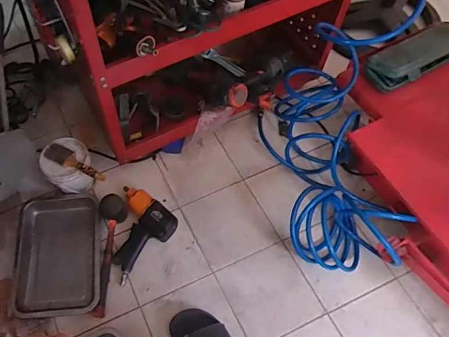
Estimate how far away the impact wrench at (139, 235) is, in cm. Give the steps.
Opposite edges: (136, 188), (122, 285)
Real span across the line of sight ≈ 25.3 cm
Apparent span = √((136 − 122)² + (285 − 188)²) = 98 px
Focal length ≈ 390 px
Distance = focal length × real span ÷ apparent span = 390 × 25.3 ÷ 98 = 100.7 cm
